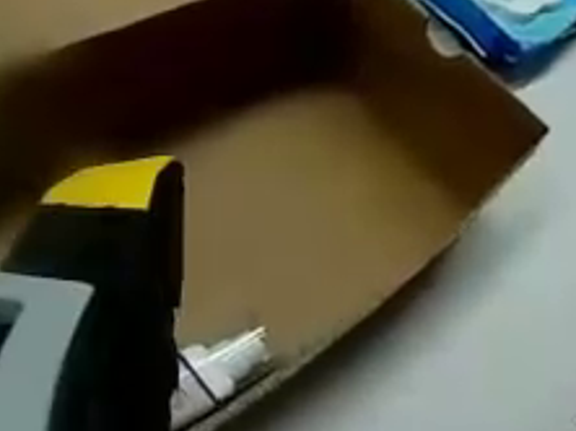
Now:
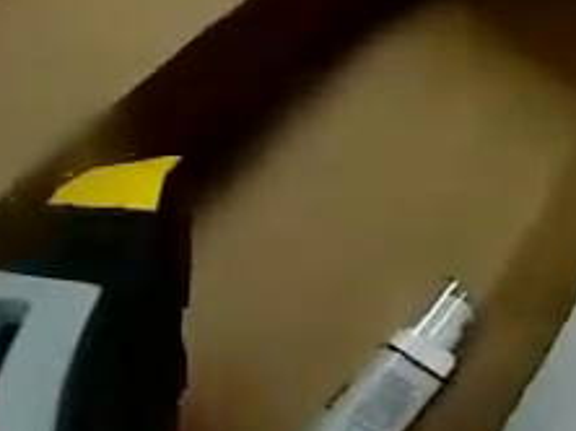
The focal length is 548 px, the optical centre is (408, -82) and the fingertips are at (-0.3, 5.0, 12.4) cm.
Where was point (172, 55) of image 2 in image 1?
[61, 47]
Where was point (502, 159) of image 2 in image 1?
[347, 228]
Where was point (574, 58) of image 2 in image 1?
[444, 157]
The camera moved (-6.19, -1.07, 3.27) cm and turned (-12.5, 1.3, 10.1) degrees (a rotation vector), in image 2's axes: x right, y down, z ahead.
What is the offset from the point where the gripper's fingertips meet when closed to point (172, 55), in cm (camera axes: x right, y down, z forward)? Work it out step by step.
In image 1: (61, 47)
Lens distortion: too large to triangulate
Estimated depth ~ 16.6 cm
Right of the camera ~ -7.8 cm
Down from the camera ~ 4.6 cm
Offset = (right, down, depth) - fingertips = (-7.8, 4.6, 16.6) - (-0.3, 5.0, 12.4) = (-7.5, -0.4, 4.2) cm
Would closing now pinch that exact spot? no
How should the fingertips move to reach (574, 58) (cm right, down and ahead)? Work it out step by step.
In image 1: (444, 157)
Lens distortion: significant, but it mostly cancels in the depth
Without the rotation = (444, 157) rotated by (12.5, -1.3, -10.1) degrees = (458, 17)
Shift in x = 458 - 574 = -116 px
Pixels from centre = 458 - 408 = 50 px
Depth = (focal length * move right - pixels from centre * move ahead) / shift = (548 * (-6.19) - 50 * 3.27) / (-116) = (-3392.12 - 163.5) / (-116) = -3555.62 / (-116) = 30.7 cm
Right of the camera ~ 9.9 cm
Down from the camera ~ 8.3 cm
Offset = (right, down, depth) - fingertips = (9.9, 8.3, 30.7) - (-0.3, 5.0, 12.4) = (10.2, 3.3, 18.3) cm
Would closing now pinch that exact spot? no
